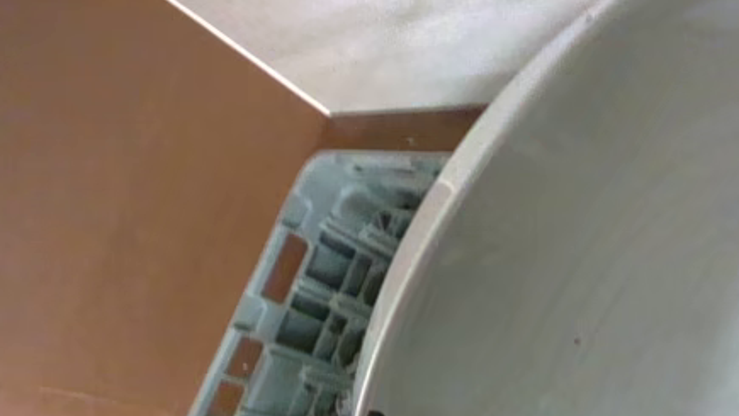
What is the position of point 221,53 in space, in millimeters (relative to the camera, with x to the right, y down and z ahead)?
(-166, -173, 628)

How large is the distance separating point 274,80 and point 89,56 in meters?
0.203

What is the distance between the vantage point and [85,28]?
1.781ft

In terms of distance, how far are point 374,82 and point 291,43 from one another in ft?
0.304

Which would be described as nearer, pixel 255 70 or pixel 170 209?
pixel 170 209

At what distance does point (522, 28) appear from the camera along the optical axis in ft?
1.255

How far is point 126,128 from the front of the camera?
569 mm

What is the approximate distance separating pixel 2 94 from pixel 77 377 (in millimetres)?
285

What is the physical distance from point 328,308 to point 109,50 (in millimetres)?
342

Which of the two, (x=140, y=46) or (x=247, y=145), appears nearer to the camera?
(x=140, y=46)

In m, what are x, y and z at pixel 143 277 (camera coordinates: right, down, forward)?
(-0.243, 0.075, 0.584)

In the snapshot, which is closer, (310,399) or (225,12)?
(310,399)

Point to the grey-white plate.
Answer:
[629,245]

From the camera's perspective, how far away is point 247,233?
0.654m

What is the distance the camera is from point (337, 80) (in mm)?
611

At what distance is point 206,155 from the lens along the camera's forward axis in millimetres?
622

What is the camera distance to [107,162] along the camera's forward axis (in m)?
0.559

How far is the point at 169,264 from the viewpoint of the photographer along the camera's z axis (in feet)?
1.971
